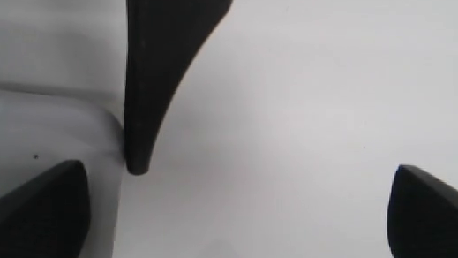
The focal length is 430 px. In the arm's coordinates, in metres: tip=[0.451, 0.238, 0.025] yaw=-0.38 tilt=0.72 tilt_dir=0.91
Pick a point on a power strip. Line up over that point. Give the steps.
Power strip: pixel (32, 141)
Going straight down, the gripper lands at: (202, 225)
Gap right in the image ≈ -0.059 m
Gap up in the image ≈ 0.022 m
Image right, in the arm's axes = (cos(yaw), sin(yaw)) = (cos(-0.38), sin(-0.38)) = (0.929, -0.371)
Image up, in the arm's axes = (-sin(yaw), cos(yaw)) = (0.371, 0.929)
Move = gap right × image right + gap up × image up = -0.059 × (0.929, -0.371) + 0.022 × (0.371, 0.929) = (-0.047, 0.042) m
Goal = tip + move = (0.451, 0.238) + (-0.047, 0.042) = (0.404, 0.280) m
Distance to move = √((-0.047)² + 0.042²) = 0.063 m
Already lined up (within 0.02 m)? 0.063 ≥ 0.02, so no
